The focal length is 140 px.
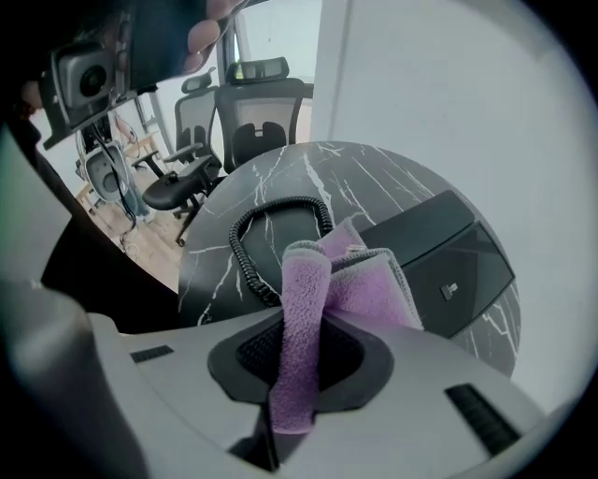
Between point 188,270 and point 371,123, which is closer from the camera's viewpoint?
point 188,270

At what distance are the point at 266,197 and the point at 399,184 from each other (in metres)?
0.312

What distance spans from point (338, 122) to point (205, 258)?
84.0 cm

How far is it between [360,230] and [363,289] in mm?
119

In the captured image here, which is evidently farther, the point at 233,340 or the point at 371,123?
the point at 371,123

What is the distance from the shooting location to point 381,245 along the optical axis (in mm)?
118

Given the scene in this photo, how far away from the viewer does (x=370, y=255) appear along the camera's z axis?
4.28 inches

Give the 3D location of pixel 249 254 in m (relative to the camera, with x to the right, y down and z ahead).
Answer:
(-0.068, 0.021, 0.170)

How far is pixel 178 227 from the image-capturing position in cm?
107.1

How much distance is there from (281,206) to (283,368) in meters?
0.200

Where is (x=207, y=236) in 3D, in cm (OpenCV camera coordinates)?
(-13.9, -0.3, 18.4)

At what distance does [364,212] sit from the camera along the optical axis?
0.226 metres

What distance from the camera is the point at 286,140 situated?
0.732m

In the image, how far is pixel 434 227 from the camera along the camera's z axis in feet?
0.345

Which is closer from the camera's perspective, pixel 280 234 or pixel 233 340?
pixel 233 340

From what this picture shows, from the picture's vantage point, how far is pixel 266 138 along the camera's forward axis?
721 millimetres

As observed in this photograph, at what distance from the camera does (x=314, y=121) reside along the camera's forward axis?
626 mm

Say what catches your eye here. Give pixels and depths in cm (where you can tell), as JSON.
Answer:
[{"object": "phone", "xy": [438, 247]}, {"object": "cloth", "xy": [366, 281], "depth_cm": 10.2}]
